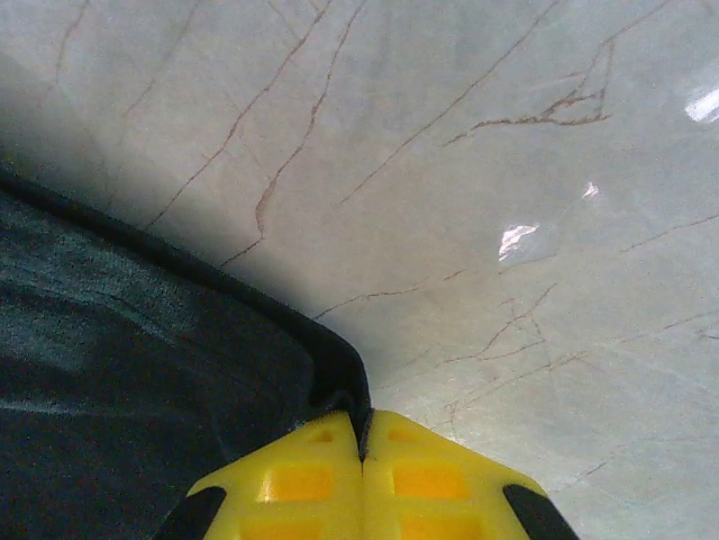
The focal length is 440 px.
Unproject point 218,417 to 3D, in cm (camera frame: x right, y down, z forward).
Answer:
(-3.3, 3.6, 10.7)

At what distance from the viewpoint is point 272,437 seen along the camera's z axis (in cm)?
10.7

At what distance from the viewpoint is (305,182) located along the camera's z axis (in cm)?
7.6

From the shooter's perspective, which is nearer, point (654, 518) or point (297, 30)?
point (297, 30)

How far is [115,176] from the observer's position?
81 mm

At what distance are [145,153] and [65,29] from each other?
2.1cm

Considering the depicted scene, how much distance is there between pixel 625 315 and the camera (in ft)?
0.263

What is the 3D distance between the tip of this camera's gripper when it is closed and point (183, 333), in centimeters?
4.4

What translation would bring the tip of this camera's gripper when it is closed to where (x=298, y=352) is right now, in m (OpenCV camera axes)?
(-0.013, -0.018, 0.001)

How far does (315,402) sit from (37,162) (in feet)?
0.240

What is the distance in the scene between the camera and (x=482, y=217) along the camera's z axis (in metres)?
0.074

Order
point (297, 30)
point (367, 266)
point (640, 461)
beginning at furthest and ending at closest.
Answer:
point (640, 461), point (367, 266), point (297, 30)

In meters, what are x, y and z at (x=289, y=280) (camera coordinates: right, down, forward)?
(-0.013, 0.002, 0.089)

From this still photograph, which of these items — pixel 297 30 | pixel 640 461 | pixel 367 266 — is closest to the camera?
pixel 297 30

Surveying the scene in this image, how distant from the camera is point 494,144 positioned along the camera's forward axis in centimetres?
6.6

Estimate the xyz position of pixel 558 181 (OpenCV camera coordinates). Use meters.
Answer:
(0.032, -0.014, 0.068)

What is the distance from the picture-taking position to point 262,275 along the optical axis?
89 mm

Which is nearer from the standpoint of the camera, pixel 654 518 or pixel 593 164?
pixel 593 164

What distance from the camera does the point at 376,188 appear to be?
7.4cm

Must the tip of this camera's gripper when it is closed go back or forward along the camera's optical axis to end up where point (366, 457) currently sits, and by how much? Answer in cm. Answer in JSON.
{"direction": "back", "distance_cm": 2.2}

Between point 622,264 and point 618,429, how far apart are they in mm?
46

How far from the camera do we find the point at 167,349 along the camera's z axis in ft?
0.317

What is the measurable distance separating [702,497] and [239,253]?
0.410 feet

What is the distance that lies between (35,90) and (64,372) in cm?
6.4

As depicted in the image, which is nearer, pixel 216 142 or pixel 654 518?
pixel 216 142

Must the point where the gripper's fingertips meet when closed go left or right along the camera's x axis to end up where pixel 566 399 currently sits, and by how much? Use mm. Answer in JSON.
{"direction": "right", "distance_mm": 45}

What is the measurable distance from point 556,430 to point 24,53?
12.7 centimetres
